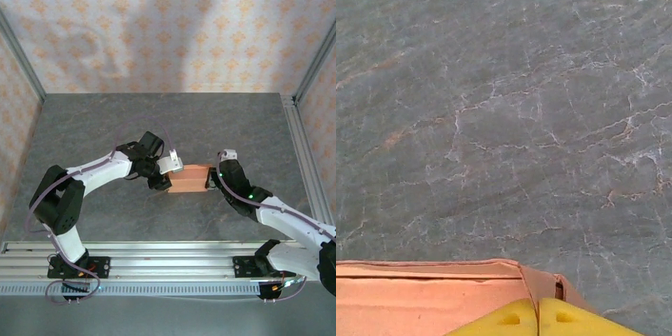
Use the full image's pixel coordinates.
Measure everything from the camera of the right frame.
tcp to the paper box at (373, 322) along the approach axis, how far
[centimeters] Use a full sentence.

Ignoring sideways offset, the paper box at (373, 322) is ahead of the fingertips along the gripper's pointing direction by 2.3 cm.

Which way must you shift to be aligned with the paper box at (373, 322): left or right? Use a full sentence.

In this image, the paper box at (373, 322) sits on the gripper's left.

